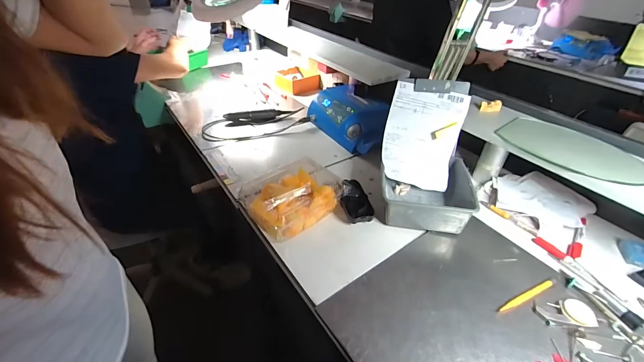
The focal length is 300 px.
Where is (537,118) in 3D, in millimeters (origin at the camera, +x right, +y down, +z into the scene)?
(467, -134, 655)

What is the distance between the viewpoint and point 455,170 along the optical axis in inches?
24.47

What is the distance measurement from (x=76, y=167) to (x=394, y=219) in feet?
2.703

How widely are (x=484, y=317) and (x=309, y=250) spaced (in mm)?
274

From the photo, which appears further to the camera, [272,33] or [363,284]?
[272,33]

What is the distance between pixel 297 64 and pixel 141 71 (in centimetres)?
50.0

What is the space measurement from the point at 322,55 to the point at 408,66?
25.3 cm

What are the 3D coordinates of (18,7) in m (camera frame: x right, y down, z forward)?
(-0.327, -0.187, 0.326)

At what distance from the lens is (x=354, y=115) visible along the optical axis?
76.2 cm

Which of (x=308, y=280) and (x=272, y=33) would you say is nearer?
(x=308, y=280)

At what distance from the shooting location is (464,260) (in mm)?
502

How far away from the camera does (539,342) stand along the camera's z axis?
0.395 meters

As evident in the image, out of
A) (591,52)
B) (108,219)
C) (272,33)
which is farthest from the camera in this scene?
(591,52)

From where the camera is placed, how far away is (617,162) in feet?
1.731

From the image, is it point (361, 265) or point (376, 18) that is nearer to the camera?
point (361, 265)

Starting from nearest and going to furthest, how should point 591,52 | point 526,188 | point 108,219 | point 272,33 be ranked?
point 526,188
point 108,219
point 272,33
point 591,52

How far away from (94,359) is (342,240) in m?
0.380

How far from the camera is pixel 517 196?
23.77 inches

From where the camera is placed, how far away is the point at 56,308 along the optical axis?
1.050ft

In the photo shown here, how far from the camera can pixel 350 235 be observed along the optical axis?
0.543 meters

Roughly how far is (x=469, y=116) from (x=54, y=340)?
2.563 feet

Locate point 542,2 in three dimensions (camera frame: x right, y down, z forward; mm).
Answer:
(1194, -964, 1638)

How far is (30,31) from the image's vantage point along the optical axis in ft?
1.104
